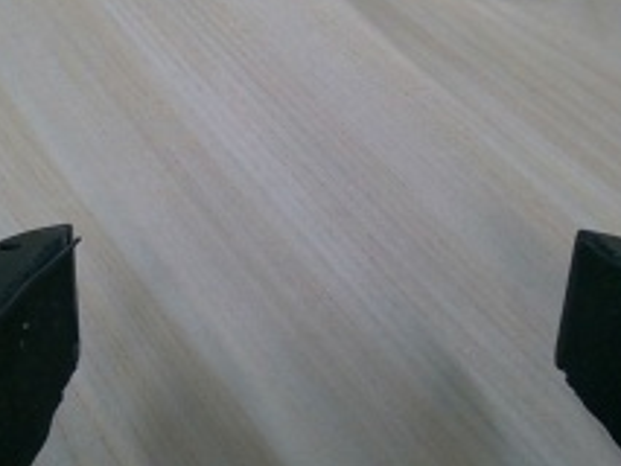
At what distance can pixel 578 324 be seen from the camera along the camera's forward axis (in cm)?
9.2

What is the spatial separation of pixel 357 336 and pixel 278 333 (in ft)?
0.051

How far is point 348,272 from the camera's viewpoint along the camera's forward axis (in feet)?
0.433

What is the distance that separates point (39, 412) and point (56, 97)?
8.9 centimetres

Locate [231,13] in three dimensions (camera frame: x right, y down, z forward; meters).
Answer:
(-0.020, -0.056, 0.158)

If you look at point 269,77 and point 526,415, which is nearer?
point 526,415

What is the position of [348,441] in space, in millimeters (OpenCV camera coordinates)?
(7, 38, 118)

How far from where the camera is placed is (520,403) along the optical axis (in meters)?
0.124

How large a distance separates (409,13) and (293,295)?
0.082 meters

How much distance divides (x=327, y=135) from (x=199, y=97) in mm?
31

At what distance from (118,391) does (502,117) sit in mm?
105

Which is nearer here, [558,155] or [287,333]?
[287,333]

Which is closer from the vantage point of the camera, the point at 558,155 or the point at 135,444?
the point at 135,444

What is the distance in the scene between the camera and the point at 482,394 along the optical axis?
12.4 centimetres

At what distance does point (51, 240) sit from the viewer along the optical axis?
3.24 inches

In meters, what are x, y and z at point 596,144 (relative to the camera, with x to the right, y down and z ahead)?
(0.066, -0.021, 0.151)

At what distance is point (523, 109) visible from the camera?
0.504 ft

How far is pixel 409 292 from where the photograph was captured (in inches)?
5.17

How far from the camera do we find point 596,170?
14.9 cm

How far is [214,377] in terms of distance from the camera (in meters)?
0.120

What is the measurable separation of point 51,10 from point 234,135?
0.061 meters
